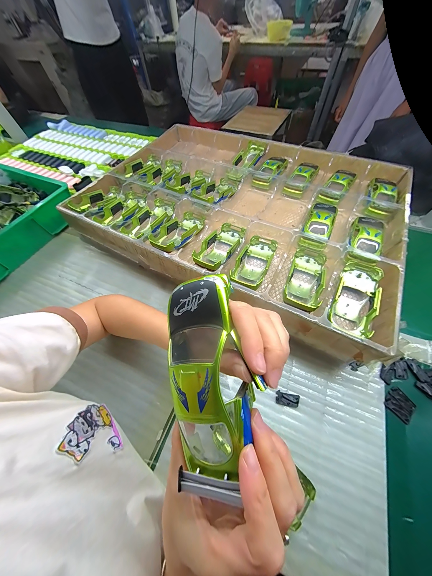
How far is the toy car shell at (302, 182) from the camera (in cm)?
45.0
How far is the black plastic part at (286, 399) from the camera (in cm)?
27.6
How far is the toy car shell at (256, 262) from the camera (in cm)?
33.3
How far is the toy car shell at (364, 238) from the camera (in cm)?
33.3
